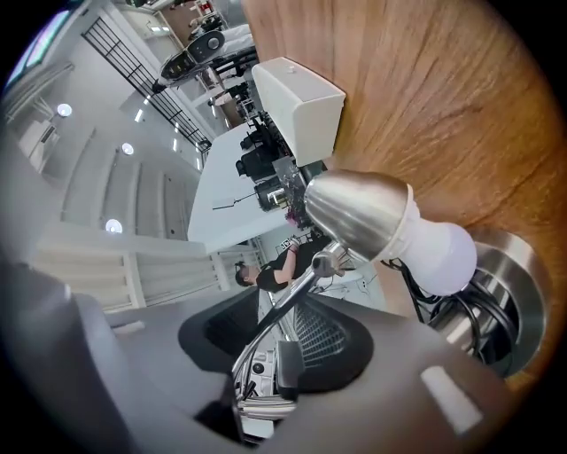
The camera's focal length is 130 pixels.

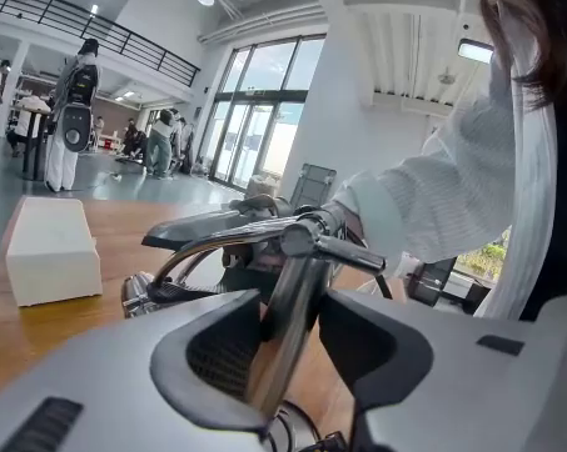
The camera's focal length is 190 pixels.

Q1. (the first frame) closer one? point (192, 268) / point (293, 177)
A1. Point (293, 177) is closer.

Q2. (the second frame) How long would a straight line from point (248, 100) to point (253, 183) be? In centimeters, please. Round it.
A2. Straight line: 255 cm.

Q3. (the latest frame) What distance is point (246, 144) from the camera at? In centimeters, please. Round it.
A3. About 464 cm from the camera.

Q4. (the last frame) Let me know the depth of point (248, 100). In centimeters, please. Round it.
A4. Close to 444 cm.

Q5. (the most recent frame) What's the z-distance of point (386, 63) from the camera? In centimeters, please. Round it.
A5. About 180 cm from the camera.

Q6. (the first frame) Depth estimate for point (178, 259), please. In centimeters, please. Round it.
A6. Somewhere near 196 cm.

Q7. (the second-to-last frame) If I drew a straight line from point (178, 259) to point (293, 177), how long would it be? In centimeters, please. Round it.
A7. approx 233 cm

